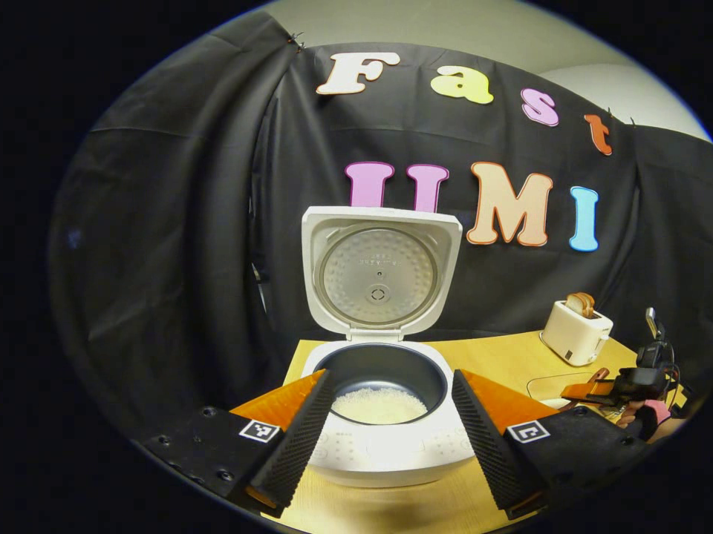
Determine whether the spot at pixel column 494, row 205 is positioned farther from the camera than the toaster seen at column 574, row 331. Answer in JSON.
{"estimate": true}
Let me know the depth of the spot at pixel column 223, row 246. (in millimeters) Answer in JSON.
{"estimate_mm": 564}
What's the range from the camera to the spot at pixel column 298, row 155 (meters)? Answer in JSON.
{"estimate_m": 0.643}
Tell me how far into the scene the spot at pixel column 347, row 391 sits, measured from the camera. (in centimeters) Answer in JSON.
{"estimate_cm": 41.0}
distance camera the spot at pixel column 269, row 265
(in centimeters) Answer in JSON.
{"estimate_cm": 68.9}
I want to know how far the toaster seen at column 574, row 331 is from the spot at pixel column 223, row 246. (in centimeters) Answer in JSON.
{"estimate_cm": 99.6}
